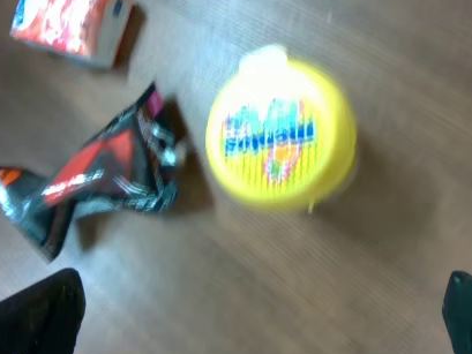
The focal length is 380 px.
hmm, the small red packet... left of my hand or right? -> It's left for the small red packet.
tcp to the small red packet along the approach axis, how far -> It's 184 millimetres.
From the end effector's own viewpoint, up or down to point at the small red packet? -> Up.
